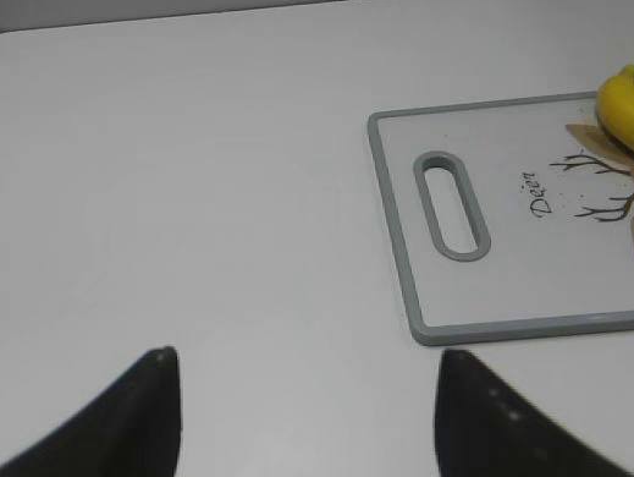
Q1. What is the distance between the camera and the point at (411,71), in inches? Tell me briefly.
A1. Looking through the camera, the point at (411,71) is about 22 inches away.

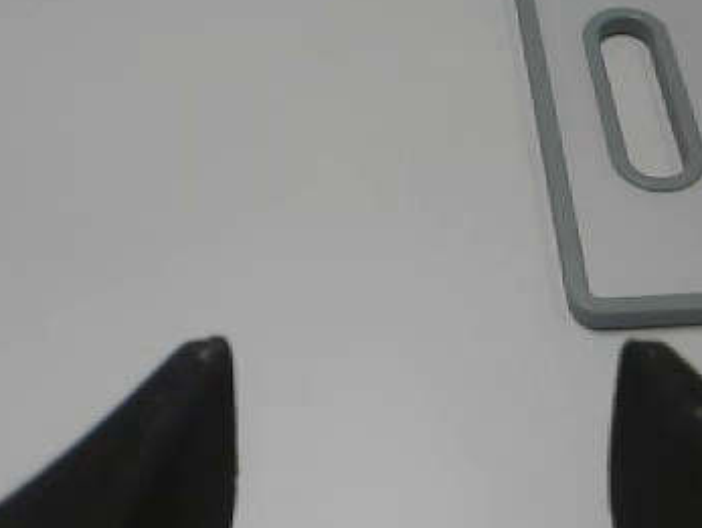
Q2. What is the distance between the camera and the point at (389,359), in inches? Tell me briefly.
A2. Looking through the camera, the point at (389,359) is about 15 inches away.

